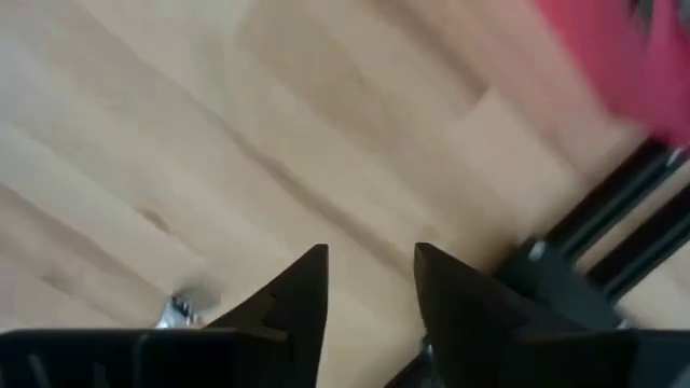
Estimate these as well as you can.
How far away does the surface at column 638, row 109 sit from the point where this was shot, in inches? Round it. I'd estimate 9 in.
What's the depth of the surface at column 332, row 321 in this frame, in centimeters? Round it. It's 28 cm away.
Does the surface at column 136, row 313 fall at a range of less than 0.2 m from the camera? no
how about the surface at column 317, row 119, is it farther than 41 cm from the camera no
